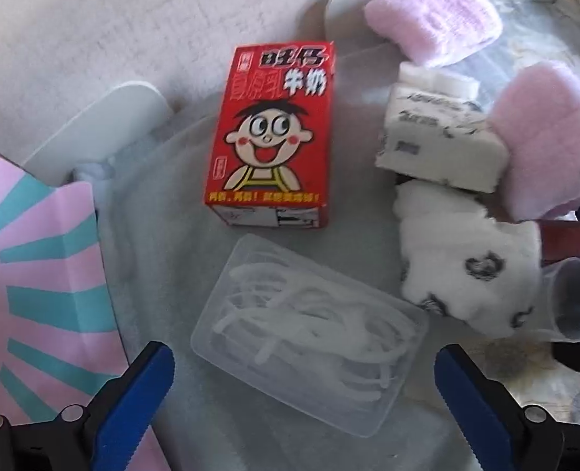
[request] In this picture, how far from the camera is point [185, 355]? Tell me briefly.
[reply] In this image, the depth of point [185, 355] is roughly 113 mm.
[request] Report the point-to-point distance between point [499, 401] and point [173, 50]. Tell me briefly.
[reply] The vector from point [499, 401] to point [173, 50] has a length of 230 mm.
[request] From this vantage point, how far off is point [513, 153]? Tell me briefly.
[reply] Point [513, 153] lies at roughly 97 mm from the camera.
